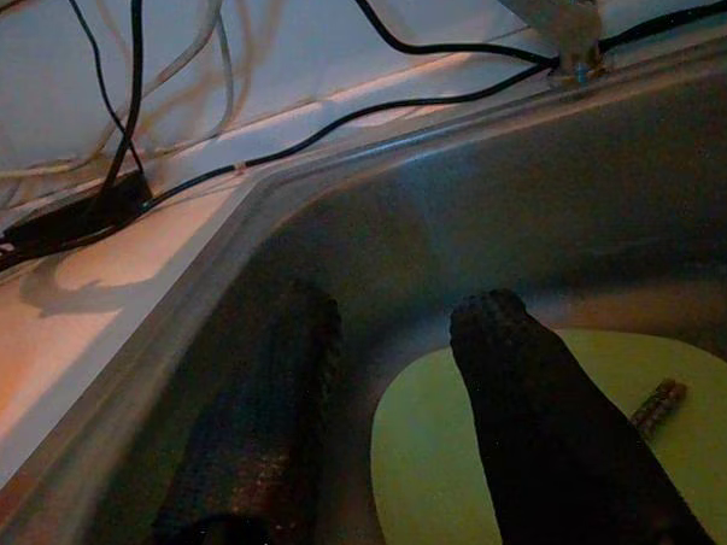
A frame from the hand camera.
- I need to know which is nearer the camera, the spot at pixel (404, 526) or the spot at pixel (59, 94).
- The spot at pixel (404, 526).
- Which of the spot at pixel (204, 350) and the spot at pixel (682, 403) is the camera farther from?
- The spot at pixel (682, 403).
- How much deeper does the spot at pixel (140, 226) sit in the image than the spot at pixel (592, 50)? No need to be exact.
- Approx. 9 cm.
